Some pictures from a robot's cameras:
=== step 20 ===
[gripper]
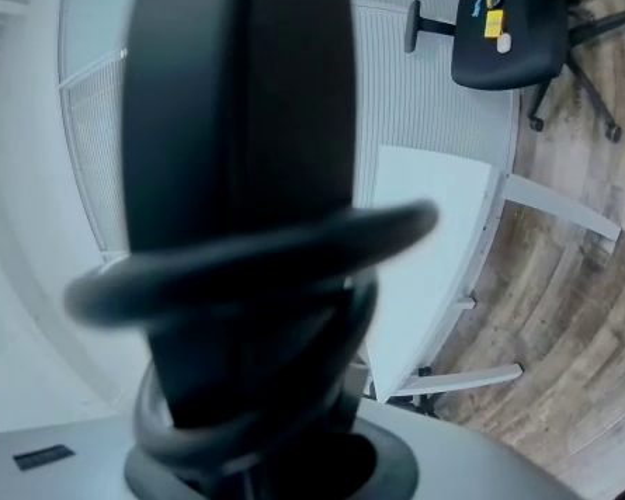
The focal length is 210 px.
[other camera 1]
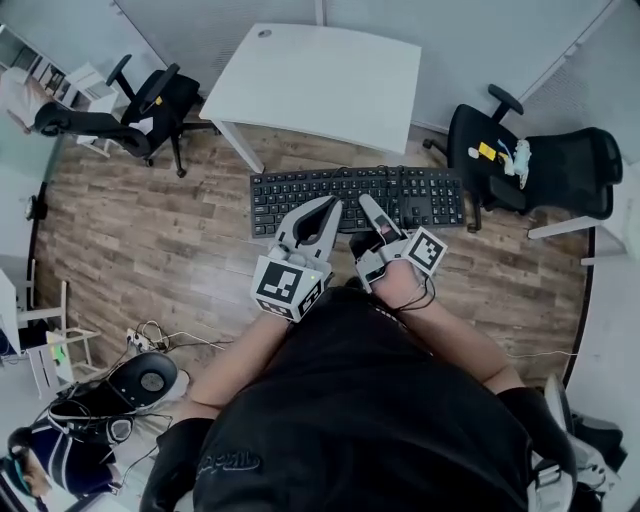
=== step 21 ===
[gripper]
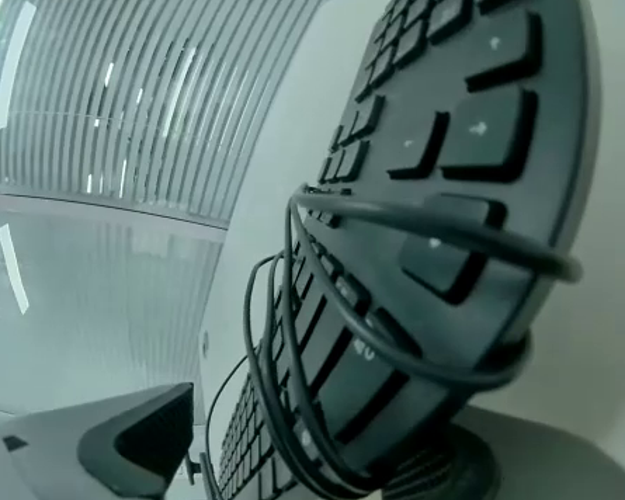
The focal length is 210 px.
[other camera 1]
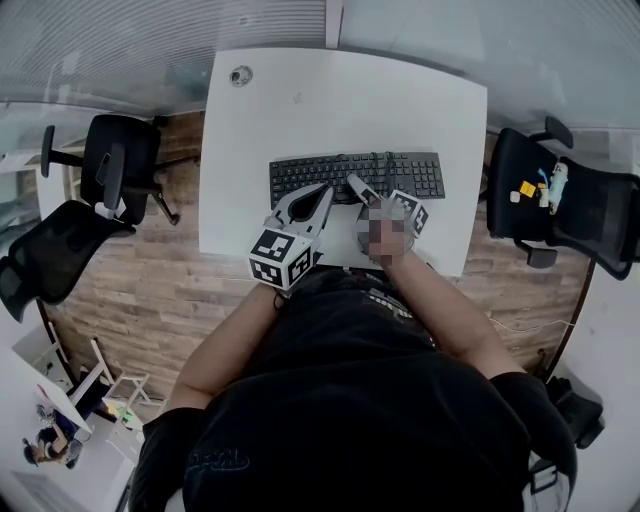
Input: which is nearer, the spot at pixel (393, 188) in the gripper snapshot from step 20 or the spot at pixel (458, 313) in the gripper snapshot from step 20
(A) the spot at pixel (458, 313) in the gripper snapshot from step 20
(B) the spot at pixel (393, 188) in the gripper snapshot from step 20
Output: (B) the spot at pixel (393, 188) in the gripper snapshot from step 20
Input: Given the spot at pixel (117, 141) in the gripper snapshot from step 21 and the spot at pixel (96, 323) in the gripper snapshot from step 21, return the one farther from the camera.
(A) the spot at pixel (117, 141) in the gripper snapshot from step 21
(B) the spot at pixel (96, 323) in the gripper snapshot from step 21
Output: (B) the spot at pixel (96, 323) in the gripper snapshot from step 21
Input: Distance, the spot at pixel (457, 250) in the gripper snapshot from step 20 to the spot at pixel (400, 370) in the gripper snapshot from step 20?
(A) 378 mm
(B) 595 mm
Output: (A) 378 mm
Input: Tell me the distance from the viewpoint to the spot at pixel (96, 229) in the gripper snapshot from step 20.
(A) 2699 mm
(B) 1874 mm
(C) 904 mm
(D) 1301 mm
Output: (C) 904 mm
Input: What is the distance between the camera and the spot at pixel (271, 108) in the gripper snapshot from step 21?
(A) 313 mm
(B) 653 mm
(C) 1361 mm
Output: (A) 313 mm
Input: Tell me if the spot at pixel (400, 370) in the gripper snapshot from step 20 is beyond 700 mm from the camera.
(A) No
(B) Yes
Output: (A) No
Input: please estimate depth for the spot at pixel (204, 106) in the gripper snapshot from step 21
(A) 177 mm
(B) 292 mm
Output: (B) 292 mm
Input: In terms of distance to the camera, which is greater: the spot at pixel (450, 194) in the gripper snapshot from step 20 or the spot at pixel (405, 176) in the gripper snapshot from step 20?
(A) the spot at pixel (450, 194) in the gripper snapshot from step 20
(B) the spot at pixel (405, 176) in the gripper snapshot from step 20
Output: (B) the spot at pixel (405, 176) in the gripper snapshot from step 20
